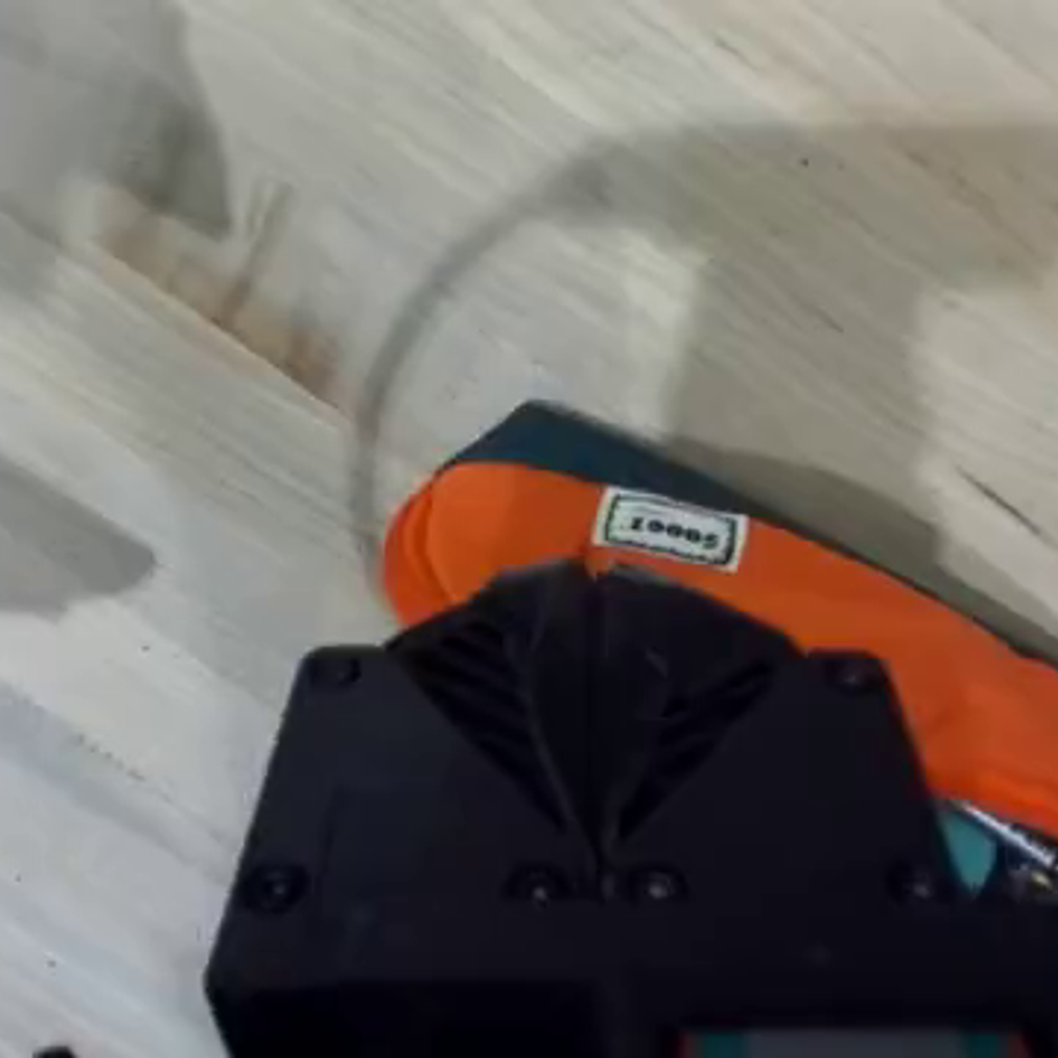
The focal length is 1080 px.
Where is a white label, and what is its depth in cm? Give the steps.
Position in the image: (648, 524)
Edges: (600, 514), (744, 544)
Apparent size = √((744 - 600)² + (544 - 514)²) = 147 px
Physical size ≈ 3.6 cm
Distance from the camera = focal length · physical size / apparent size = 1080 · 3.6 / 147 = 26.4 cm
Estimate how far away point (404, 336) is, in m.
0.304
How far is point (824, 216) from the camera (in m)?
0.287
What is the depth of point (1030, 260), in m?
0.286
